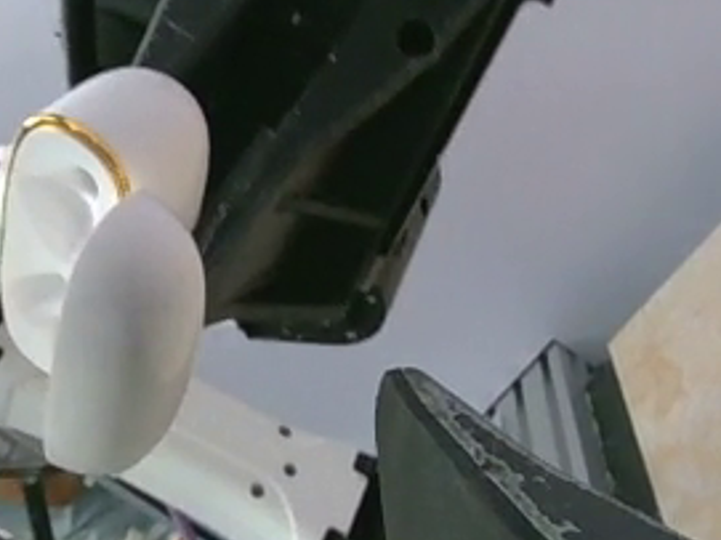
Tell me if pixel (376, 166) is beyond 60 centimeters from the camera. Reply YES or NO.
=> NO
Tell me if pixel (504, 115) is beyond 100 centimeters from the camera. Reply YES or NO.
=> NO
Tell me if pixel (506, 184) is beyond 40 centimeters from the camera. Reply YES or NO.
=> YES
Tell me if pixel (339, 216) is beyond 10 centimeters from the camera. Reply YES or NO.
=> YES
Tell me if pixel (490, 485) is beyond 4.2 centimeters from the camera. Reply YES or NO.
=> YES
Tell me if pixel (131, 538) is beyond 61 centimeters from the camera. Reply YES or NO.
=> YES
